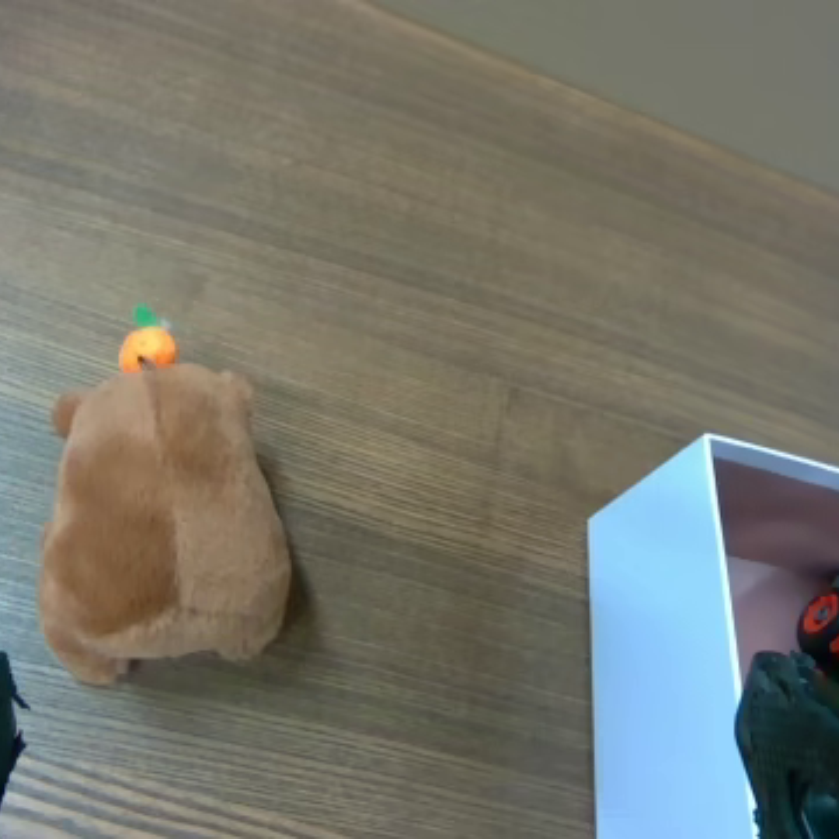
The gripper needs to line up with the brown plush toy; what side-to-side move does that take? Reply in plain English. 6.3 cm left, more or less.
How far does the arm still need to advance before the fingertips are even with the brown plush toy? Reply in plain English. Around 10.7 cm to go.
